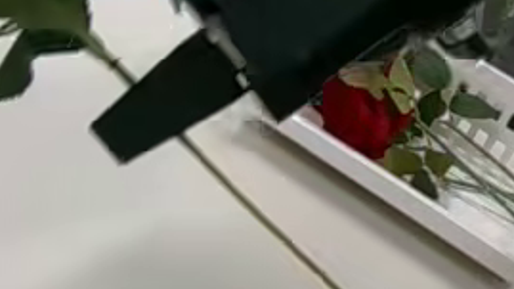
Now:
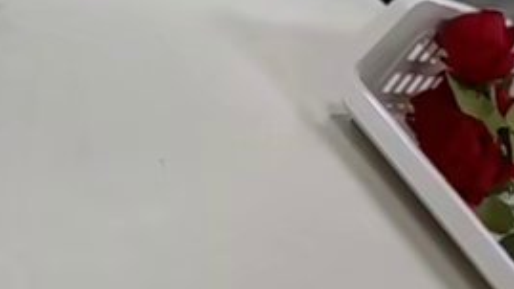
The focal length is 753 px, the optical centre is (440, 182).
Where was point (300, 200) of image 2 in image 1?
[228, 199]
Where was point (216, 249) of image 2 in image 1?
[165, 255]
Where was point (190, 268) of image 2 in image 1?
[147, 274]
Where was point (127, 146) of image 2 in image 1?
[75, 202]
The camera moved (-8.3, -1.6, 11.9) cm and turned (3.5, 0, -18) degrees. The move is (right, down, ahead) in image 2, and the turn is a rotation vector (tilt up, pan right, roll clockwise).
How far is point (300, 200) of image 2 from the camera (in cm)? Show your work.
Match in image 1: (228, 199)
Lens distortion: small
Without the rotation = (228, 199) rotated by (-3.5, 0, 18) degrees = (226, 178)
Disparity in x = 226 - 300 = -74 px
Pixels from centre = 226 - 440 = -214 px
Depth = (focal length * move right - pixels from centre * move ahead) / disparity = (753 * (-8.3) - (-214) * 11.9) / (-74) = (-6249.9 - (-2546.6)) / (-74) = -3703.3 / (-74) = 50.0 cm
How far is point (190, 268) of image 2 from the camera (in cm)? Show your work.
Match in image 1: (147, 274)
Lens distortion: small
Without the rotation = (147, 274) rotated by (-3.5, 0, 18) degrees = (124, 224)
Disparity in x = 124 - 190 = -66 px
Pixels from centre = 124 - 440 = -316 px
Depth = (focal length * move right - pixels from centre * move ahead) / disparity = (753 * (-8.3) - (-316) * 11.9) / (-66) = (-6249.9 - (-3760.4)) / (-66) = -2489.5 / (-66) = 37.7 cm
